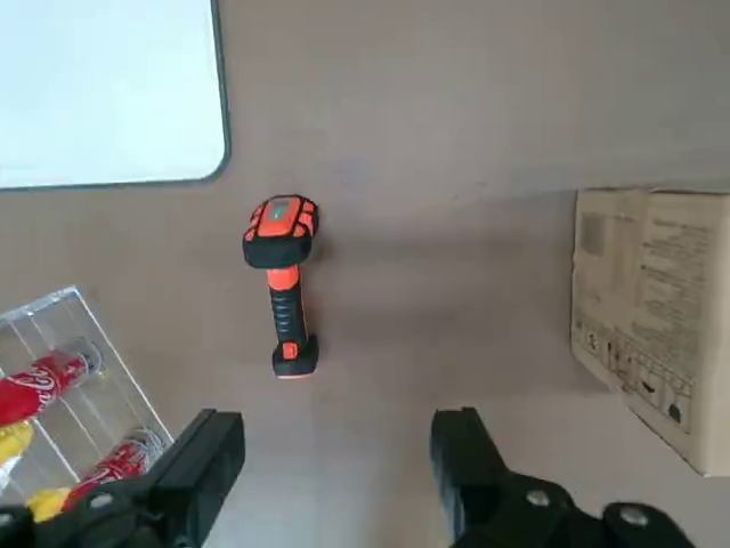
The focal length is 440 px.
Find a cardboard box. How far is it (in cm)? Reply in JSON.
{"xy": [656, 308], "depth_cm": 35.6}
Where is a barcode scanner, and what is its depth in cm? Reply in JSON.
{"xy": [281, 281], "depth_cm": 44.9}
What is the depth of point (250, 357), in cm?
55.9
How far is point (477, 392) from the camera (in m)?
0.559
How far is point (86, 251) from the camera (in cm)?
53.6
